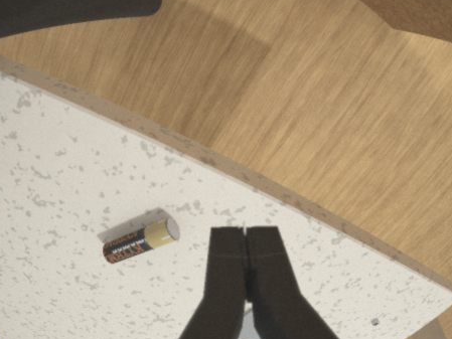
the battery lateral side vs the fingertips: left
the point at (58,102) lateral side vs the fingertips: left
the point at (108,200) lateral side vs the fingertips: left
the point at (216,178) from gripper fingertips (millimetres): 106
